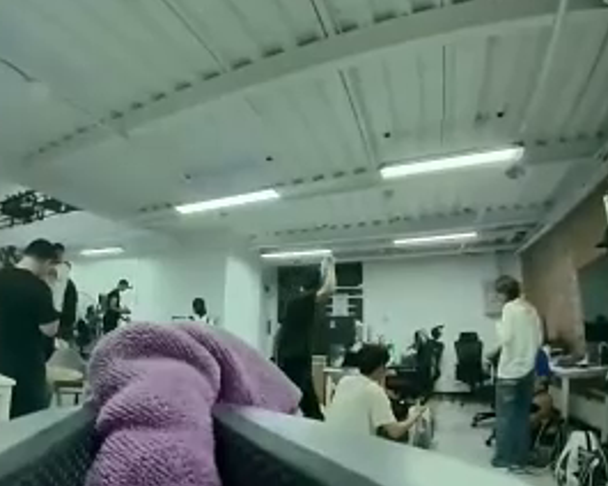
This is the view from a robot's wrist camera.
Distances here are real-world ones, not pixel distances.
how far between pixel (76, 134) and pixel (106, 122)
0.55 metres.

Which has the lower depth value, pixel (3, 308) or pixel (106, 122)?
Pixel (3, 308).

I'd like the distance from the camera to pixel (154, 17).
1.75 metres.

Which is at a greater distance from the camera, pixel (5, 306) or pixel (143, 102)?
Pixel (143, 102).

How far into the scene is pixel (329, 79), counting from the camera?
2.58 metres.

Find the distance between pixel (76, 134) and the camera.
2.75 metres.

Determine the distance from pixel (154, 17) to pixel (143, 102).
0.92 metres.

What is the direct line distance between pixel (5, 306) and pixel (329, 79)?
2.67 metres.

